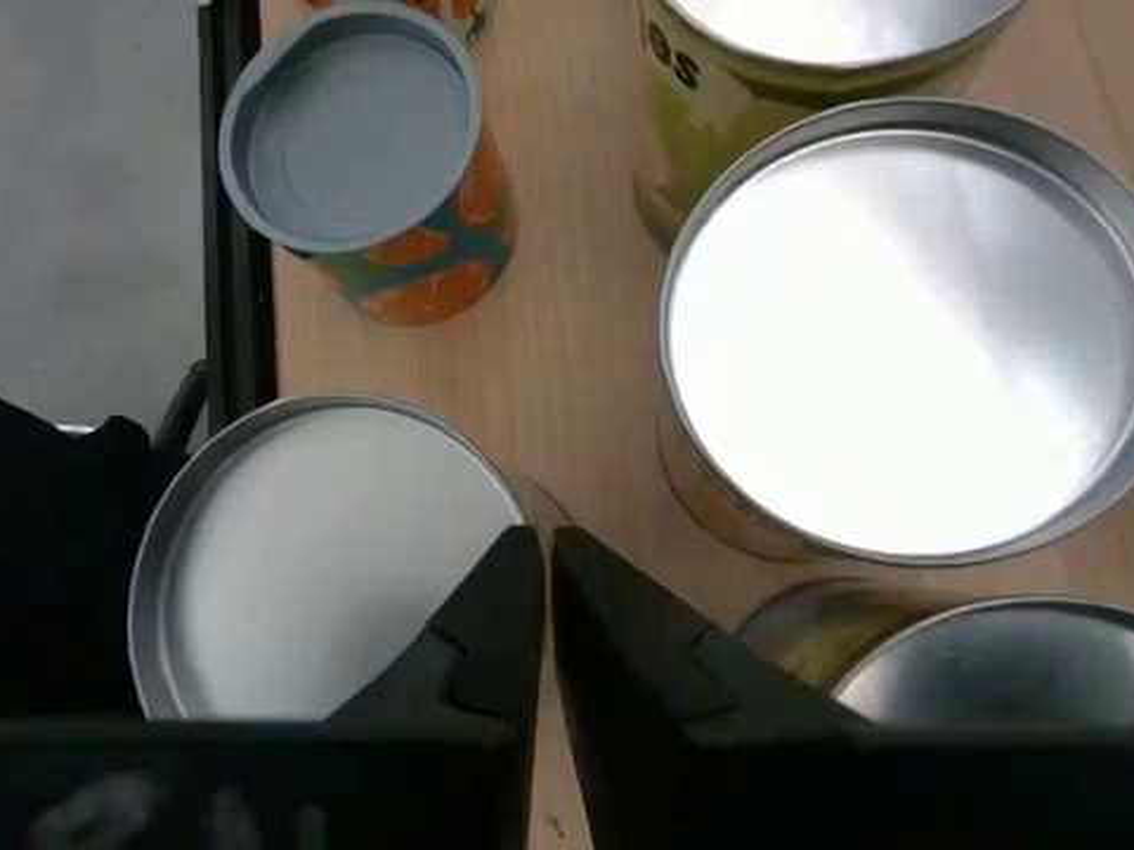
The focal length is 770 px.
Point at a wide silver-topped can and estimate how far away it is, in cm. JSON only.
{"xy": [908, 319], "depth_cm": 11.3}
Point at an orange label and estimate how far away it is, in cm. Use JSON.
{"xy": [435, 293], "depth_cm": 20.6}
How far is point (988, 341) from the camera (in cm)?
11.0
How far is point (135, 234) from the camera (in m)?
1.19
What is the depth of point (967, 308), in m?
0.11
